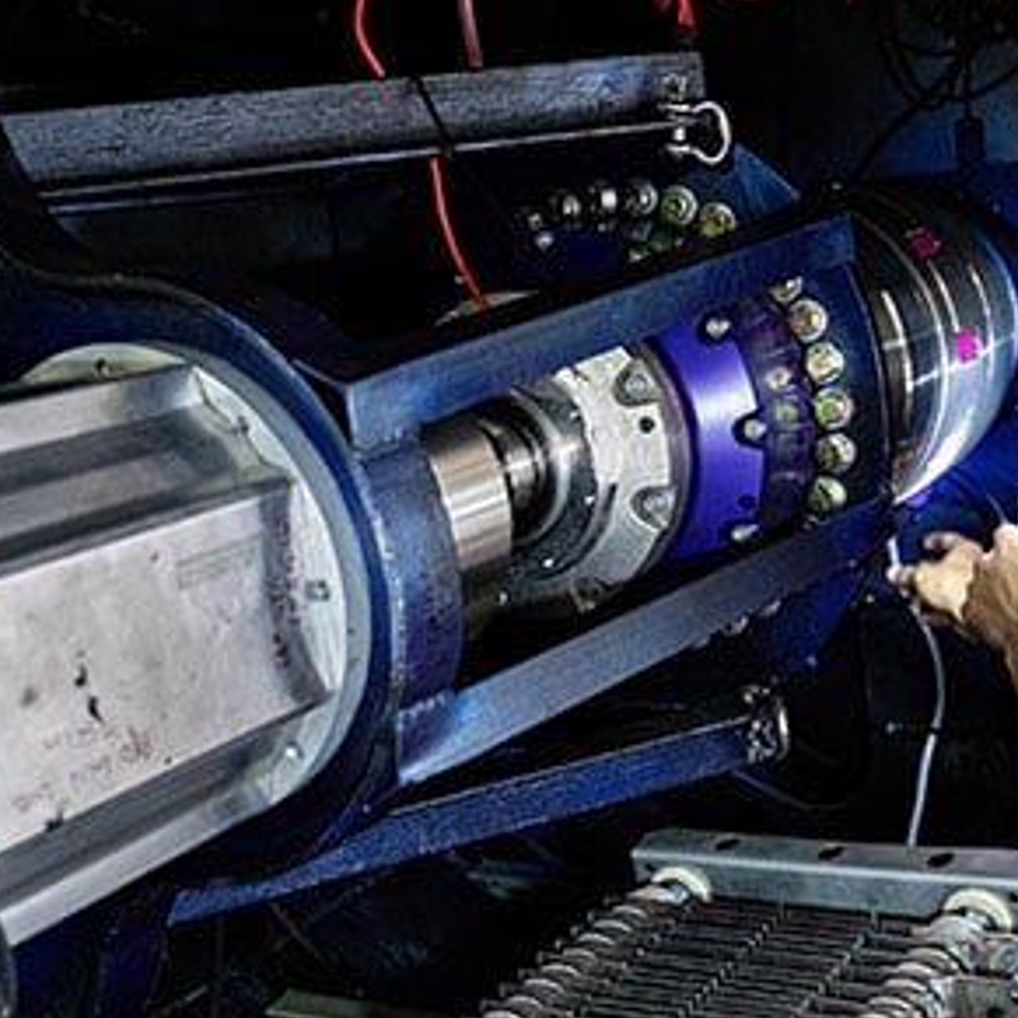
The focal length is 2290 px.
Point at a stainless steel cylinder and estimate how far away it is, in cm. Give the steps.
Pixel: (942, 320)
Edge pixels: (928, 187), (956, 463)
Apparent span = √((956 − 928)² + (463 − 187)²) = 277 px
Actual span ≈ 22.6 cm
Depth = focal length × actual span / apparent span = 2290 × 22.6 / 277 = 186.8 cm
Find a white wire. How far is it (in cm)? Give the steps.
Pixel: (928, 732)
Edge pixels: (918, 606), (918, 844)
Apparent span = 844 − 606 = 238 px
Actual span ≈ 21.3 cm
Depth = focal length × actual span / apparent span = 2290 × 21.3 / 238 = 204.9 cm
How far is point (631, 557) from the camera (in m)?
1.550
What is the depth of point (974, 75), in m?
2.033
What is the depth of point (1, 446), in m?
1.074
